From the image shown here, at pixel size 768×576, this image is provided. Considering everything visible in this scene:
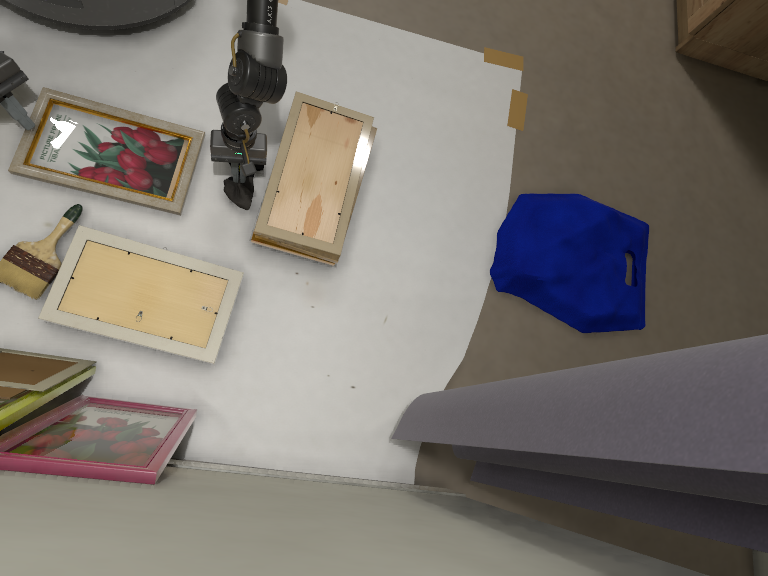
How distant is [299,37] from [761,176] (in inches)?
56.18

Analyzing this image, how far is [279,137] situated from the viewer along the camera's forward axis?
1.266 meters

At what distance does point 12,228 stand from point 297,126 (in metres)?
0.618

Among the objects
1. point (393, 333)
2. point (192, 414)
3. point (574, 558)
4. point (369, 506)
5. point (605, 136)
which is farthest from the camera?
point (605, 136)

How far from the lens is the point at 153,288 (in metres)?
1.081

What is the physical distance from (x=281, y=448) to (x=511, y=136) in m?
0.981

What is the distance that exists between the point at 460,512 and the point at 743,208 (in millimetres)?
1368

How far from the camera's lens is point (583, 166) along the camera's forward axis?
1472mm

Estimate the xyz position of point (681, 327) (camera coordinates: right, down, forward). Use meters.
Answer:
(0.793, 0.105, 1.423)

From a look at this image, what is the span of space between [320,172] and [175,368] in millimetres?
519

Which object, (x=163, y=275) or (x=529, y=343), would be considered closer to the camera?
(x=163, y=275)

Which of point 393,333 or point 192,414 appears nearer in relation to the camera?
point 192,414

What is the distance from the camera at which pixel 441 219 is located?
1319 mm

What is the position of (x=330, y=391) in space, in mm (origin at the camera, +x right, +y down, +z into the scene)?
(-115, 223, 1152)

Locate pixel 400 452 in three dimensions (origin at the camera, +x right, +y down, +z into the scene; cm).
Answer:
(3.6, 35.7, 115.8)

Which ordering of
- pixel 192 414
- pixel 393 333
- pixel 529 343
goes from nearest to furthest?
pixel 192 414 → pixel 393 333 → pixel 529 343

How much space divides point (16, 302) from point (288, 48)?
83.9cm

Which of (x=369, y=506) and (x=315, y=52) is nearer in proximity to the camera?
(x=369, y=506)

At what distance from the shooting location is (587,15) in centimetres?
161.5

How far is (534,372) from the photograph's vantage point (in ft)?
4.214

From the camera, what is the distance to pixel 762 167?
5.393ft

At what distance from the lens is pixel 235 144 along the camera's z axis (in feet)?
3.440

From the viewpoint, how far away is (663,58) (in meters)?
1.652
